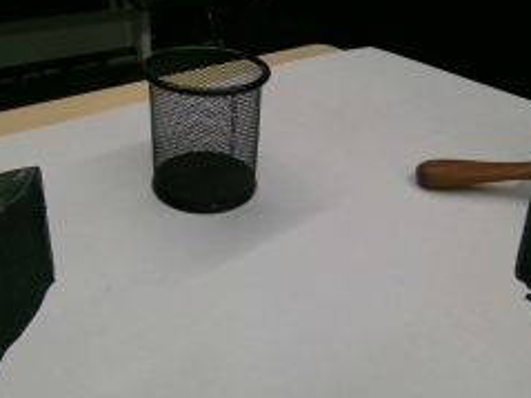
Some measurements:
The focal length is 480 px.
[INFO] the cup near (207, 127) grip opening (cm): 7.5
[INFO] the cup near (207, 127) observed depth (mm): 320
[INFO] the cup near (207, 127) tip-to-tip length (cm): 12.6
